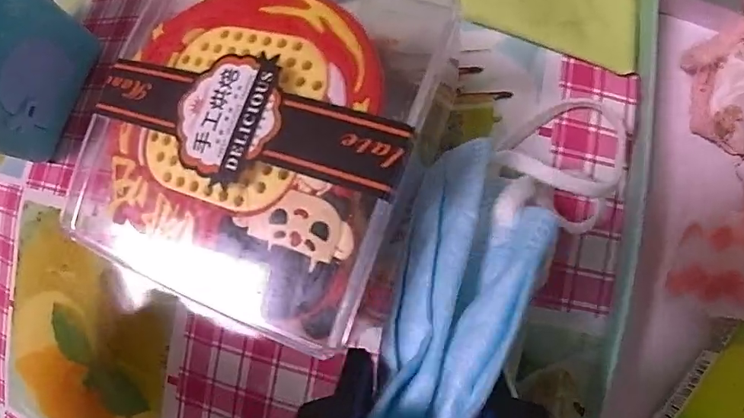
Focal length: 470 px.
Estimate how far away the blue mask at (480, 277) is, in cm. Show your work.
True size ≈ 3.4 cm
Opposite edges: (408, 234), (527, 306)
Size in pixels = √((527 - 408)² + (306 - 234)²) = 139 px
Distance = focal length · true size / size in pixels = 470 · 3.4 / 139 = 11.5 cm
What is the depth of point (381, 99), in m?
0.108
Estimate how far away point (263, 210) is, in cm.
10.7
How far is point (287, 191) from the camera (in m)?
0.106
